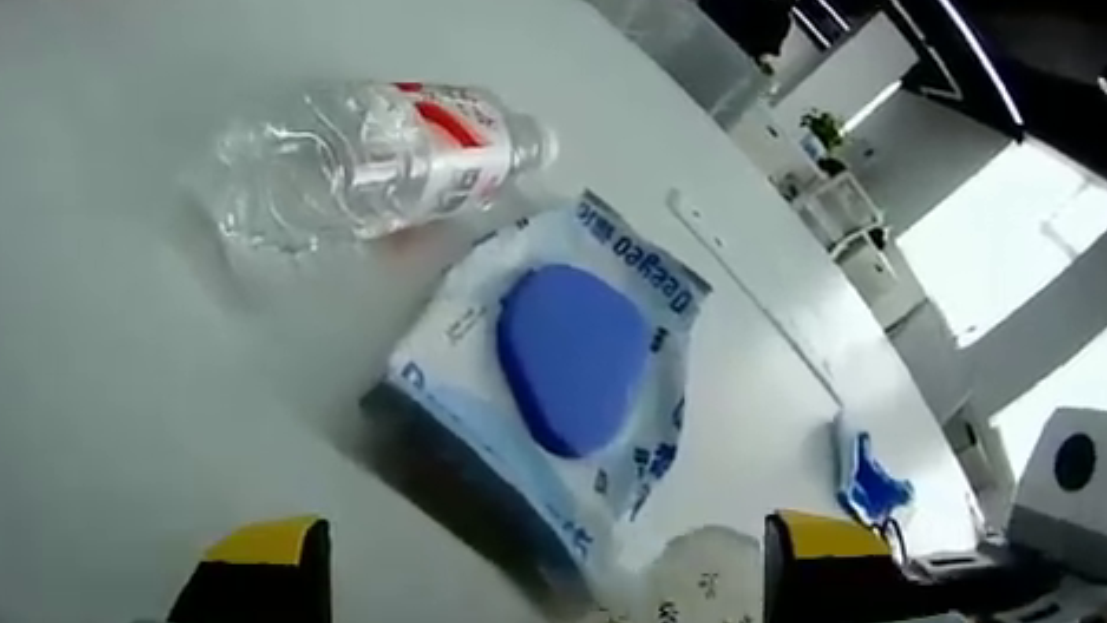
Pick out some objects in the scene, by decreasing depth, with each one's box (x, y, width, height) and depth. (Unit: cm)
green potted plant: [800, 109, 45, 47], 307.3 cm
blue plastic object: [833, 418, 80, 108], 36.9 cm
blue plastic object: [496, 264, 155, 194], 21.6 cm
blue wet wipes package: [366, 194, 344, 389], 20.0 cm
clear plastic bottle: [208, 83, 347, 170], 14.4 cm

